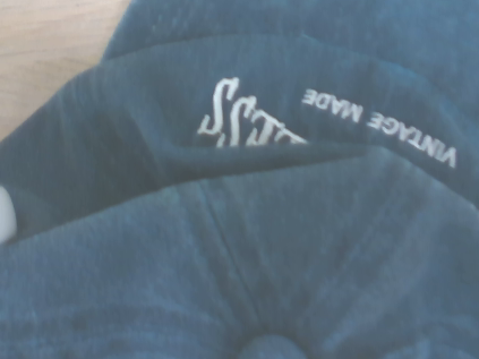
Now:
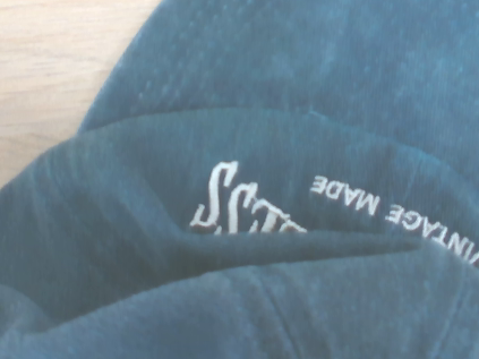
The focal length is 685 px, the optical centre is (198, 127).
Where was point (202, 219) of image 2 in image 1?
[207, 127]
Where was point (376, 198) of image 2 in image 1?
[359, 108]
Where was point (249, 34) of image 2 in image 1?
out of view
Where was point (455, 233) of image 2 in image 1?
[428, 136]
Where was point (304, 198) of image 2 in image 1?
[296, 109]
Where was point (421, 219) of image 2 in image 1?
[398, 124]
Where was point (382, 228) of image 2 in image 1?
[364, 133]
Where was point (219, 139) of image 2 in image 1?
[222, 59]
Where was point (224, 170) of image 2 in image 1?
[227, 85]
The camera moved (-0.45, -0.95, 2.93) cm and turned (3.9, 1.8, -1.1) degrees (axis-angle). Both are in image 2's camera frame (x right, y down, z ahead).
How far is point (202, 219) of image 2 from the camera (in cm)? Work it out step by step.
In image 1: (207, 127)
Lens distortion: small
With the camera's turn undone = (207, 127) rotated by (-3.9, -1.8, 1.1) degrees = (185, 174)
Disparity in y = 174 - 219 = -45 px
Pixels from centre = 174 - 127 = 47 px
Depth = (focal length * move down - pixels from centre * move ahead) / disparity = (685 * (-0.95) - 47 * 2.93) / (-45) = (-650.75 - 137.71) / (-45) = -788.46 / (-45) = 17.5 cm
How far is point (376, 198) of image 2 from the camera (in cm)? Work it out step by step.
In image 1: (359, 108)
Lens distortion: small
With the camera's turn undone = (359, 108) rotated by (-3.9, -1.8, 1.1) degrees = (336, 157)
Disparity in y = 157 - 198 = -41 px
Pixels from centre = 157 - 127 = 30 px
Depth = (focal length * move down - pixels from centre * move ahead) / disparity = (685 * (-0.95) - 30 * 2.93) / (-41) = (-650.75 - 87.9) / (-41) = -738.65 / (-41) = 18.0 cm
